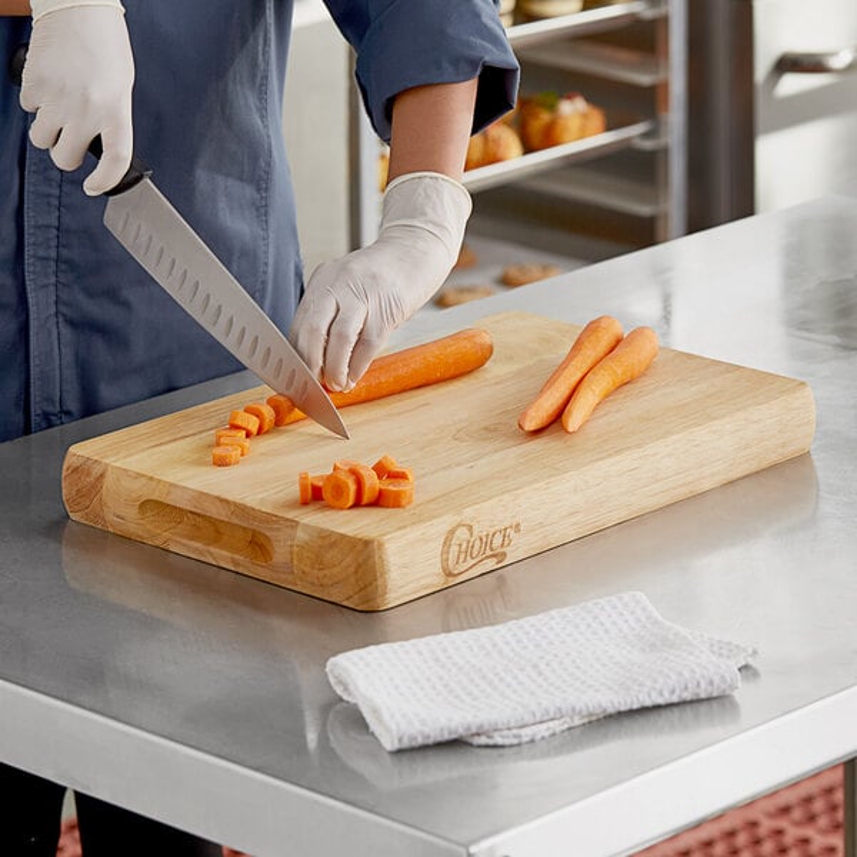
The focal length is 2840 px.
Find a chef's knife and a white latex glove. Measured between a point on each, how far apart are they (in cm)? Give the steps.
Chef's knife: at (204, 284), depth ≈ 187.7 cm
White latex glove: at (380, 279), depth ≈ 194.8 cm
Offset across the image ≈ 11.5 cm
Depth offset = 194.8 − 187.7 = 7.1 cm
Total distance = √(offset across the image² + depth offset²) = √(11.5² + 7.1²) = 13.5 cm
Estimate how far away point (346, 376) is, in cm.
191.9
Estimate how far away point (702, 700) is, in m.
1.604
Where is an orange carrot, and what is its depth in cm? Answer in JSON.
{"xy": [416, 367], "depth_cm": 197.3}
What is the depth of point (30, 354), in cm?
211.6
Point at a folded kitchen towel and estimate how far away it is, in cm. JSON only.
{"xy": [533, 673], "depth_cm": 160.6}
